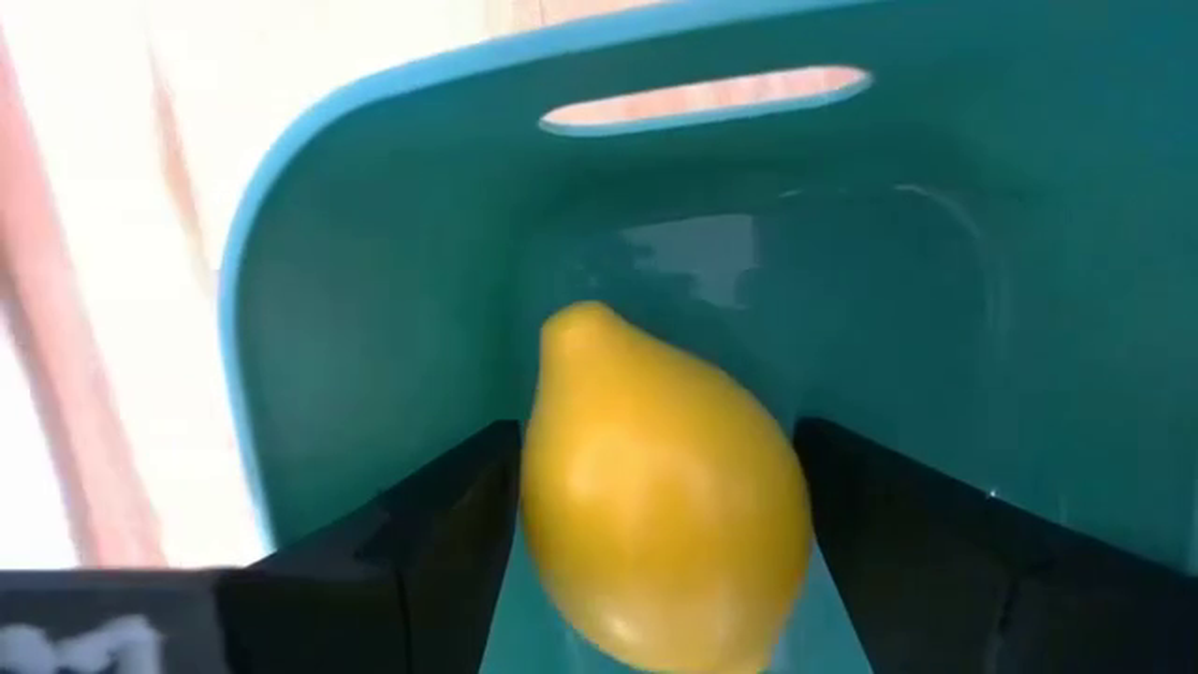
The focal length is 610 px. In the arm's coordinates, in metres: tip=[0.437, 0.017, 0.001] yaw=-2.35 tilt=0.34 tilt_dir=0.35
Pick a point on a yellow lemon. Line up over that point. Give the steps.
Yellow lemon: pixel (667, 497)
Spot straight below the gripper: (660, 441)
Offset right in the picture ≈ 0.007 m
Offset up in the picture ≈ 0.003 m
Picture right, in the arm's axes = (cos(yaw), sin(yaw)) = (cos(-2.35), sin(-2.35)) = (-0.703, -0.711)
Picture up, in the arm's axes = (-sin(yaw), cos(yaw)) = (0.711, -0.703)
Move = offset right * picture right + offset up * picture up = 0.007 * (-0.703, -0.711) + 0.003 * (0.711, -0.703) = (-0.003, -0.007) m
Target = tip + move = (0.437, 0.017) + (-0.003, -0.007) = (0.434, 0.010) m
Distance to move = sqrt((-0.003)^2 + (-0.007)^2) = 0.008 m
Lined up before moving (within 0.02 m)? 0.008 < 0.02, so yes
